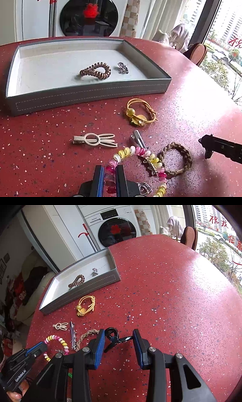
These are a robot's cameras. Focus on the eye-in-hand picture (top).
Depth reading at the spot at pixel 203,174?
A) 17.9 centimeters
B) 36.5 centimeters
A) 17.9 centimeters
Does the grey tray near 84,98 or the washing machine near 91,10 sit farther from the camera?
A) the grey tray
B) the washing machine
B) the washing machine
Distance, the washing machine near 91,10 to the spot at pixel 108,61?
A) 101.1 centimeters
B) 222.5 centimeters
A) 101.1 centimeters
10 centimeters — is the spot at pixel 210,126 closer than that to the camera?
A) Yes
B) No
B) No
